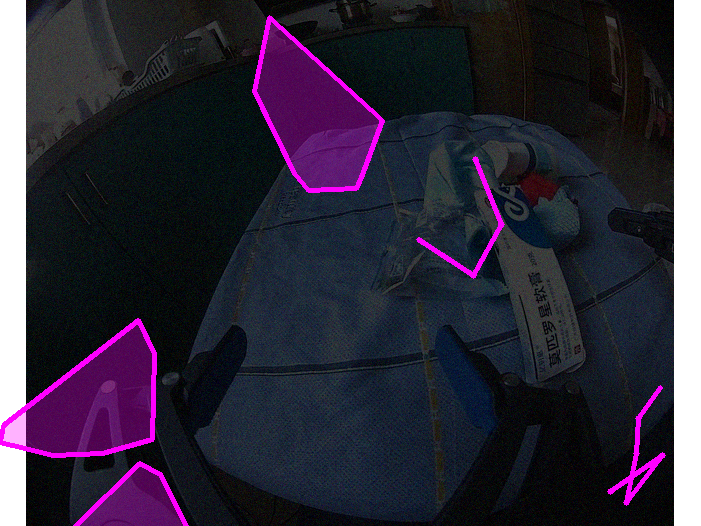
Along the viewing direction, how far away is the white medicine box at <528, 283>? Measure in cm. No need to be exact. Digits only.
11
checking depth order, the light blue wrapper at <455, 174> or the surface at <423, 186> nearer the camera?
light blue wrapper at <455, 174>
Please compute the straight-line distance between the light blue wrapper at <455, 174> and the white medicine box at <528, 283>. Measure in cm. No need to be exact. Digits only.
11
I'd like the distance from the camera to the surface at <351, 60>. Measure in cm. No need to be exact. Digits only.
117
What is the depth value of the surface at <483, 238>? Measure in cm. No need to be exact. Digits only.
14
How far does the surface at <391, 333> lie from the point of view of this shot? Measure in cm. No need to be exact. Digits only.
16
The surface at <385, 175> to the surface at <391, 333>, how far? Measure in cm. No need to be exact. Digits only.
21
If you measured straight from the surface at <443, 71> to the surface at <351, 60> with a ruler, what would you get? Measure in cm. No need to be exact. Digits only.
60
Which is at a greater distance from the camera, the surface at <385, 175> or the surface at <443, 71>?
surface at <443, 71>
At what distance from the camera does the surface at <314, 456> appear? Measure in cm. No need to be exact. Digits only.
12
